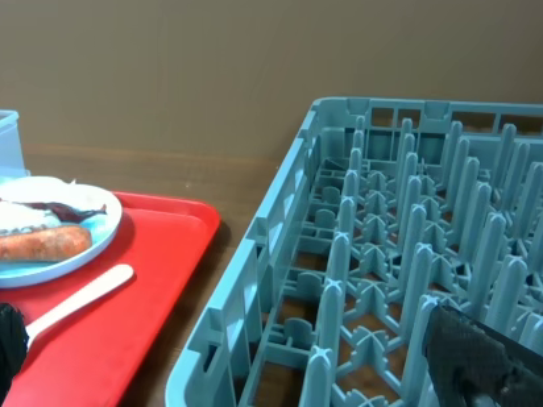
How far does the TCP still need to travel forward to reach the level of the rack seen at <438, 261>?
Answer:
22.6 cm
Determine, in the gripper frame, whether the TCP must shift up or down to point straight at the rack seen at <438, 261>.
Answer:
down
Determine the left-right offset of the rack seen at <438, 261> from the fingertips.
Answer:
18.2 cm to the right
